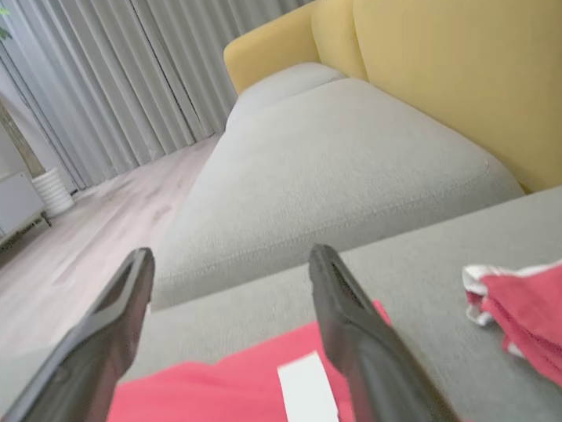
**Please tell me whether the yellow backrest @ 548,32 or the tag @ 312,409 is farther from the camera.
1) the yellow backrest
2) the tag**
1)

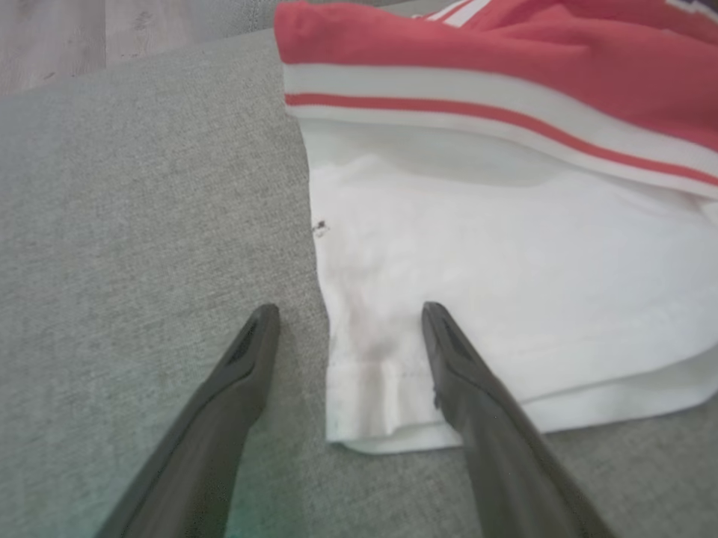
**Please tell me whether the sleeve hem @ 372,374 or the spot at pixel 358,188 is farther from the camera.
1) the spot at pixel 358,188
2) the sleeve hem @ 372,374**
1)

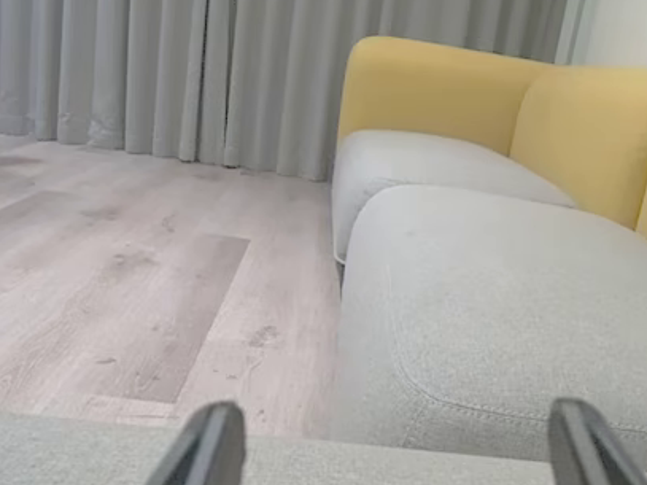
**Please tell me whether the spot at pixel 244,169 or the spot at pixel 348,174 is farther from the camera.
1) the spot at pixel 244,169
2) the spot at pixel 348,174**
1)

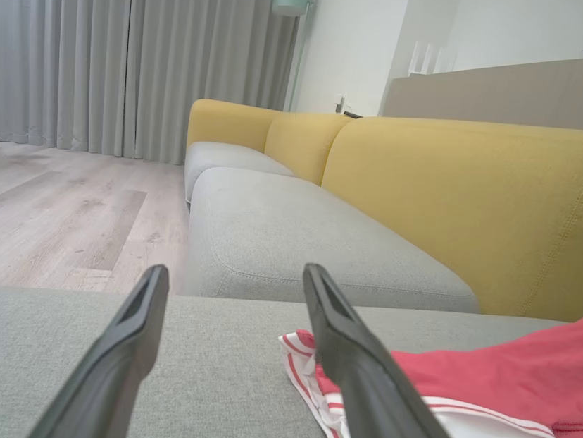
**Please tell me whether the yellow backrest @ 486,204 or the spot at pixel 265,16 is farther from the camera.
1) the spot at pixel 265,16
2) the yellow backrest @ 486,204**
1)

